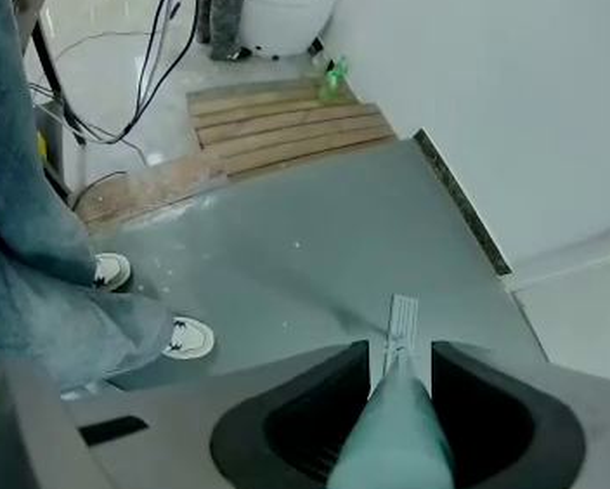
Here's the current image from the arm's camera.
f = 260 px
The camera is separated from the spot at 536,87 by 70.0 cm.
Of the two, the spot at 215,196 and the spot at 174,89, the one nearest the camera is the spot at 215,196.
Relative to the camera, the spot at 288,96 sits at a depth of 159.1 cm.
